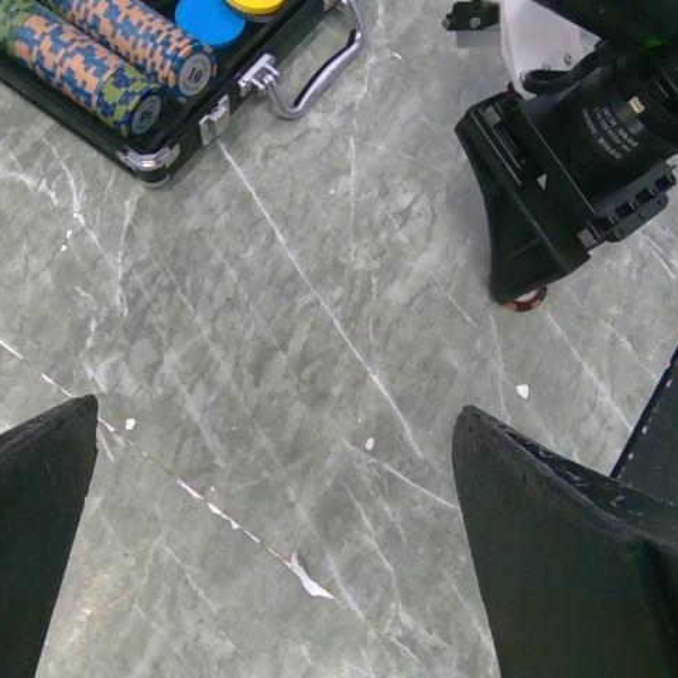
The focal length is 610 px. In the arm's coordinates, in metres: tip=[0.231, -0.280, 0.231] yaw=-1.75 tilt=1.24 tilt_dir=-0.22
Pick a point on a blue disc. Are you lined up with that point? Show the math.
Blue disc: pixel (205, 27)
Going straight down, the gripper lands at: (249, 500)
Gap right in the picture ≈ -0.044 m
Gap up in the picture ≈ 0.320 m
Picture right, in the arm's axes = (cos(yaw), sin(yaw)) = (cos(-1.75), sin(-1.75)) = (-0.178, -0.984)
Picture up, in the arm's axes = (-sin(yaw), cos(yaw)) = (0.984, -0.178)
Move = gap right × picture right + gap up × picture up = -0.044 × (-0.178, -0.984) + 0.320 × (0.984, -0.178) = (0.323, -0.014) m
New position = tip + move = (0.231, -0.280) + (0.323, -0.014) = (0.554, -0.294) m
Length of the move = √(0.323² + (-0.014)²) = 0.323 m
Lined up (within 0.02 m)? 0.323 ≥ 0.02, so no
